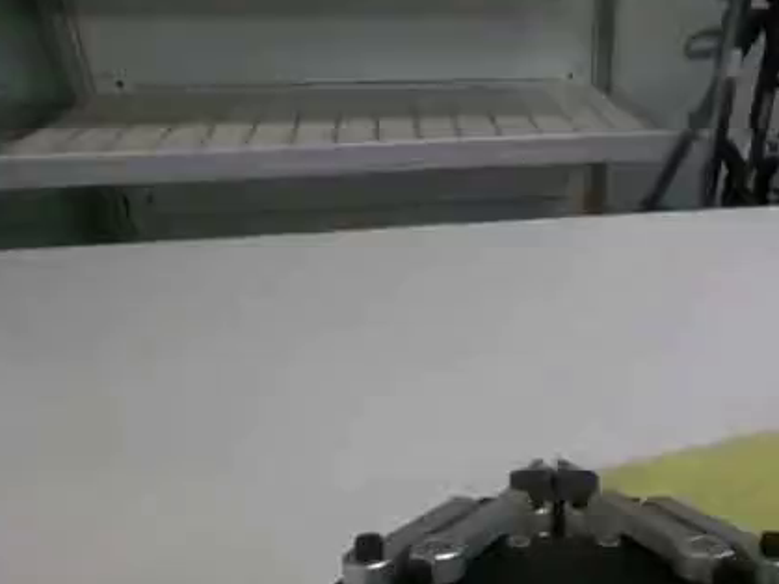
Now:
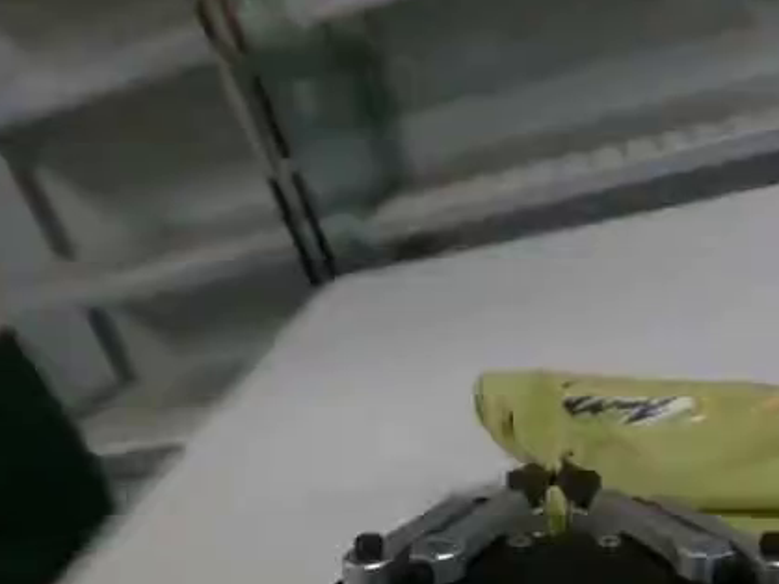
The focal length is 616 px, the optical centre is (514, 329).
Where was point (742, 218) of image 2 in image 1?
[511, 259]
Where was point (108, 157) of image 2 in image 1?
out of view
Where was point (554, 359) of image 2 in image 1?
[181, 504]
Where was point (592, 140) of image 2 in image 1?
[341, 107]
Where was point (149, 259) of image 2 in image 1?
out of view
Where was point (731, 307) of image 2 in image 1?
[490, 418]
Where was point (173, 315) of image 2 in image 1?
out of view
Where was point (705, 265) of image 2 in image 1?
[458, 330]
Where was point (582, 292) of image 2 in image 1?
[268, 354]
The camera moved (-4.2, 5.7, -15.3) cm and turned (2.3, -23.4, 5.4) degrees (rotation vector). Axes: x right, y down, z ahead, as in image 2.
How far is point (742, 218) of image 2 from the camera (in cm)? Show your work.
In image 1: (511, 259)
Lens distortion: small
Without the rotation = (511, 259) rotated by (-2.3, 23.4, -5.4) degrees = (770, 267)
Disparity in y = 267 - 218 = 49 px
Pixels from centre = 267 - 329 = -62 px
Depth = (focal length * move down - pixels from centre * move ahead) / disparity = (616 * 5.7 - (-62) * (-15.3)) / 49 = (3511.2 - 948.6) / 49 = 2562.6 / 49 = 52.3 cm
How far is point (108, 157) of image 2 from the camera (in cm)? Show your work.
In image 1: out of view, so can't triangulate
Depth by eye: about 142.2 cm
